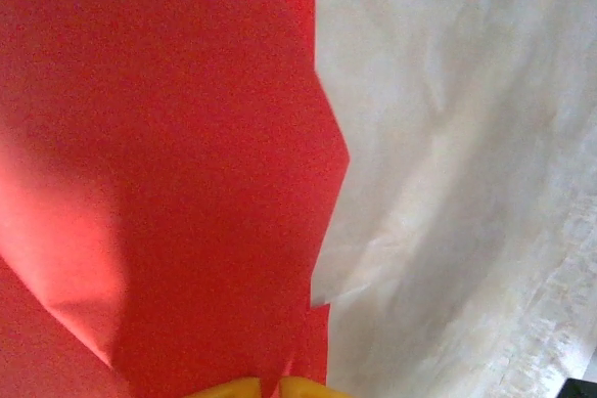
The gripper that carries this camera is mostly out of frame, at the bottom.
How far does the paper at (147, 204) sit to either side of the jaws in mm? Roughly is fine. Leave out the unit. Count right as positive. -19
